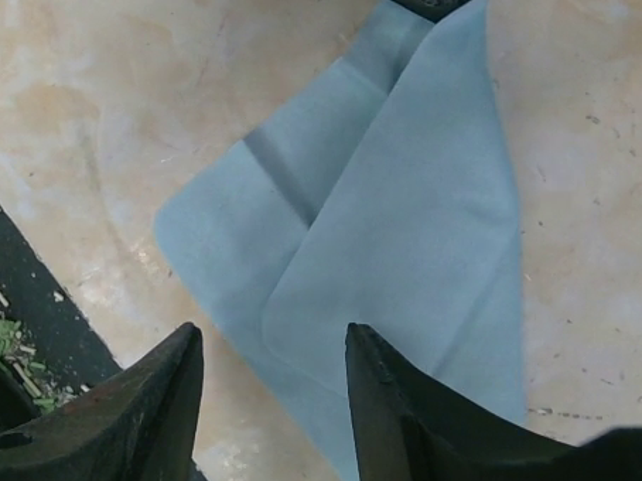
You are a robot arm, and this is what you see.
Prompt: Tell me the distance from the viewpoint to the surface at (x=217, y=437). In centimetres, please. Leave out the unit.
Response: 16.4

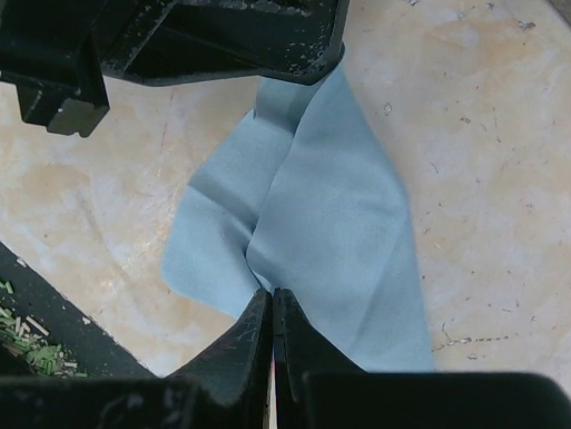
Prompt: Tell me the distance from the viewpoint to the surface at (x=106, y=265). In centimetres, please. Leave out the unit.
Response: 16.0

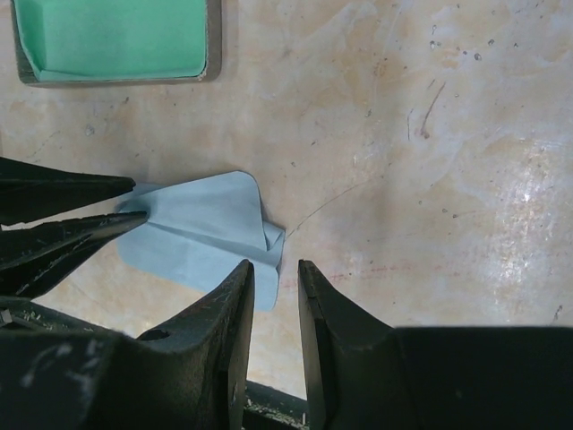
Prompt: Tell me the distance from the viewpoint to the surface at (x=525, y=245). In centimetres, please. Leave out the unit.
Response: 16.9

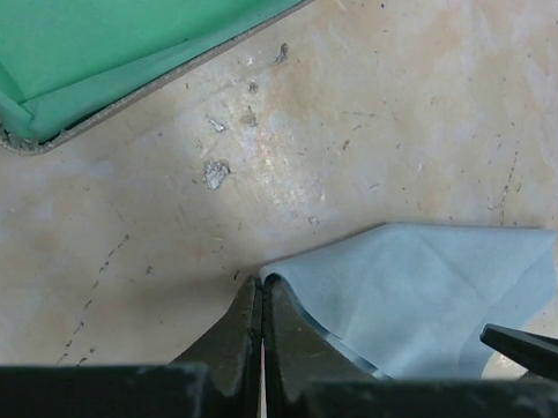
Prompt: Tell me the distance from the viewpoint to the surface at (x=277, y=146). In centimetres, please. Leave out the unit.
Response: 14.8

